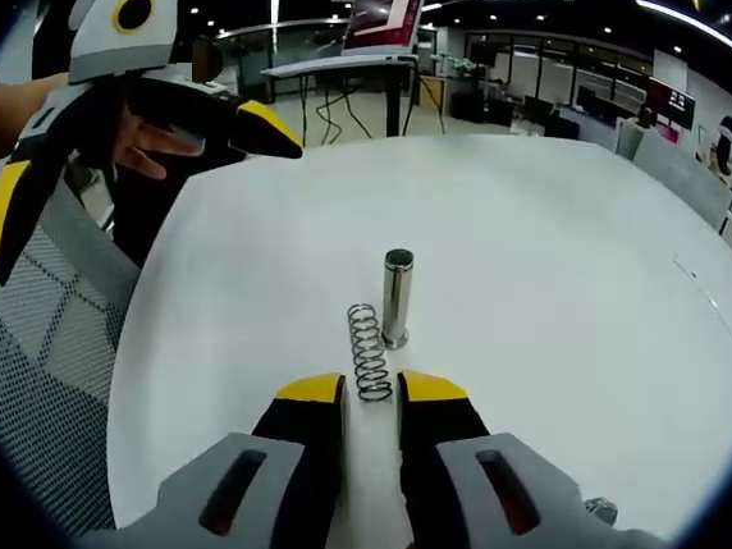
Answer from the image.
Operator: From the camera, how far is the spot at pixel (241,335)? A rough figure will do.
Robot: 144 mm
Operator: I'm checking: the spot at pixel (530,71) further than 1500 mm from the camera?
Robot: yep
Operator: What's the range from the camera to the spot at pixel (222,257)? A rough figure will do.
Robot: 198 mm
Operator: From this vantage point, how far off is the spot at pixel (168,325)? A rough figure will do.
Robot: 145 mm
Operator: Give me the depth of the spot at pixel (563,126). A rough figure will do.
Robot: 3051 mm
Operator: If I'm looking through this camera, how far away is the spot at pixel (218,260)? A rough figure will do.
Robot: 195 mm
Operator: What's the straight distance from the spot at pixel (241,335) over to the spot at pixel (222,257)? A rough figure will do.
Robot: 85 mm
